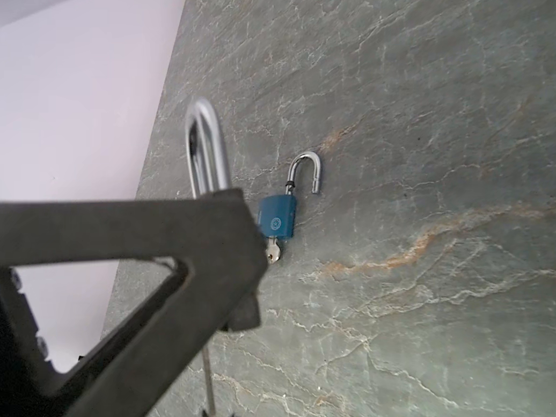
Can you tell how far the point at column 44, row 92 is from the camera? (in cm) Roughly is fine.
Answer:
Approximately 56cm.
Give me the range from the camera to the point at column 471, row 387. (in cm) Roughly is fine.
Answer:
Approximately 20cm.
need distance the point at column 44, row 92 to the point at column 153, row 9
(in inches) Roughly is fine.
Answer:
Approximately 10in.
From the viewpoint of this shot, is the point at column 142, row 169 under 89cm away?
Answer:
Yes.
